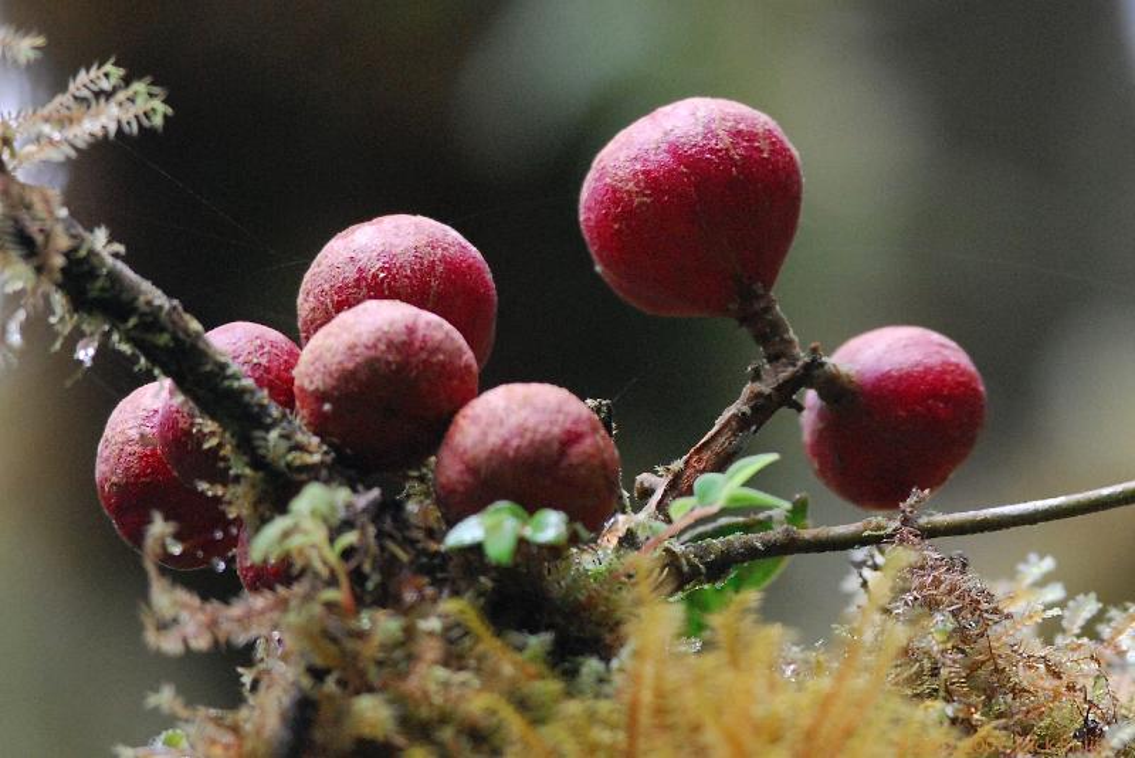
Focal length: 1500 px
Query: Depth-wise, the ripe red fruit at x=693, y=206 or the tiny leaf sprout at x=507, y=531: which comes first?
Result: tiny leaf sprout
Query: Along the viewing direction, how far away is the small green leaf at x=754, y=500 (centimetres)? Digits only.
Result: 16.1
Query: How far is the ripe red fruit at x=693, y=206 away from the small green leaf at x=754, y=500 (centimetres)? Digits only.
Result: 3.8
